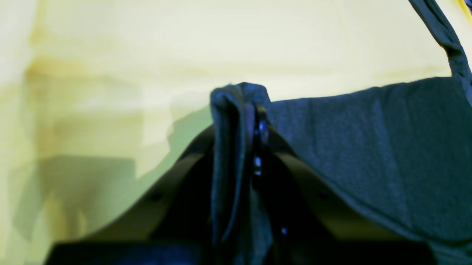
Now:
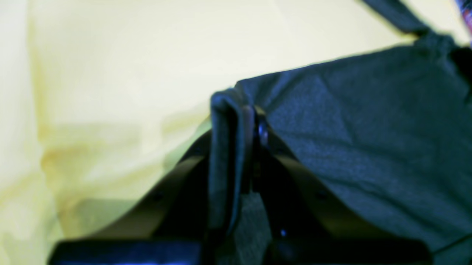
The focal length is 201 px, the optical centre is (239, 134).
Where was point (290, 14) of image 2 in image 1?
out of view
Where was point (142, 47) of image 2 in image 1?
out of view
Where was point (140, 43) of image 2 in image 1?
out of view
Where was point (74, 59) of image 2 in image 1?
out of view
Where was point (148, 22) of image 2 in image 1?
out of view
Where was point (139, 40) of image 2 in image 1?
out of view
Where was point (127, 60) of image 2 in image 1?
out of view
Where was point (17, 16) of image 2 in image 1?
out of view
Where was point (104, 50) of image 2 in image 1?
out of view
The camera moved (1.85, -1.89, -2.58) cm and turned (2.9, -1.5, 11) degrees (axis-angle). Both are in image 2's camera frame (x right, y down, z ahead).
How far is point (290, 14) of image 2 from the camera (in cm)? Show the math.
Same point in image 1: out of view, so can't triangulate
Estimated depth ≈ 24.0 cm
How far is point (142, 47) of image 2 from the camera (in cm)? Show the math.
Same point in image 1: out of view, so can't triangulate
Estimated depth ≈ 16.4 cm
